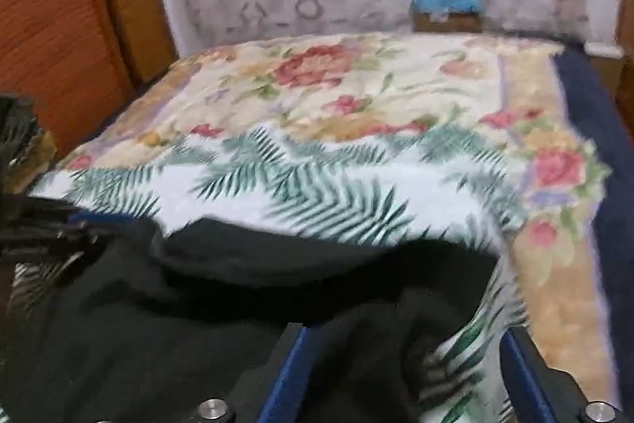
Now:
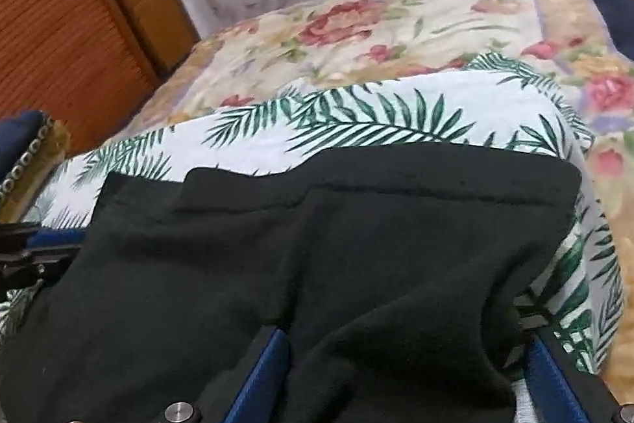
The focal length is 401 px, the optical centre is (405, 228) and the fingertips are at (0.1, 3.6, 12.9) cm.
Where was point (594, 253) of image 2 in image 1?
[503, 324]
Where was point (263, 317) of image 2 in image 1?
[235, 346]
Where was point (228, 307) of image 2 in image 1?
[205, 335]
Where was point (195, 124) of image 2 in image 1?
[182, 171]
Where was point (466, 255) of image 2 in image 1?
[396, 312]
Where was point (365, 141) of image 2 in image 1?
[327, 219]
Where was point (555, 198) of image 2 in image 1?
[474, 278]
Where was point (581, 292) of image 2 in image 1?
[476, 356]
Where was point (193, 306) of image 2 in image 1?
[177, 331]
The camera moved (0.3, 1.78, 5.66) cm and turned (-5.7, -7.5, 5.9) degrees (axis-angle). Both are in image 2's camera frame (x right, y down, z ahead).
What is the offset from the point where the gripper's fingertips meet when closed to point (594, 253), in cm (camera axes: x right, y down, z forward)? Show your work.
In image 1: (503, 324)
Lens distortion: too large to triangulate
Depth ~ 21.2 cm
Right of the camera ~ 10.8 cm
Down from the camera ~ 1.4 cm
From the fingertips = (right, down, depth) - fingertips = (10.8, 1.4, 21.2) - (0.1, 3.6, 12.9) = (10.7, -2.2, 8.3) cm
Between the fingers? no
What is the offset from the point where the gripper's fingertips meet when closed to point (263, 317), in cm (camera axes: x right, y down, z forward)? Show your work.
In image 1: (235, 346)
Lens distortion: too large to triangulate
Depth ~ 12.3 cm
Right of the camera ~ -4.6 cm
Down from the camera ~ 2.9 cm
From the fingertips = (right, down, depth) - fingertips = (-4.6, 2.9, 12.3) - (0.1, 3.6, 12.9) = (-4.7, -0.7, -0.6) cm
Between the fingers? maybe
